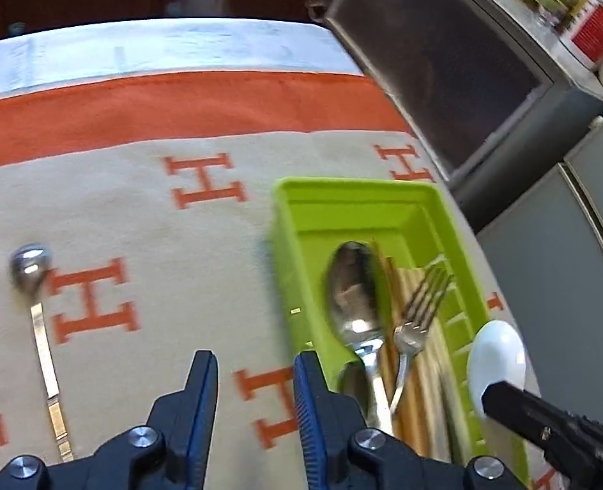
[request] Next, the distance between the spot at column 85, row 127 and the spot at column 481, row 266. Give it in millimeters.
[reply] About 328 millimeters, straight-line.
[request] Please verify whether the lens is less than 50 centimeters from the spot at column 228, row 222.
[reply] Yes
